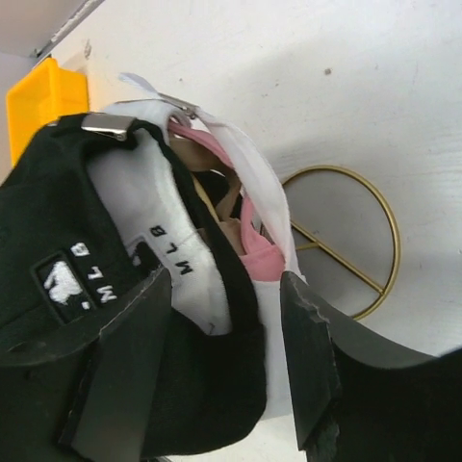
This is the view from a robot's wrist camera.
Prompt: Depth reading at the black cap (mm)?
Response: 148 mm

Prompt: To get my fingers lined up with the black cap, which way and how far do I move sideways (mm)?
Response: Left 71 mm

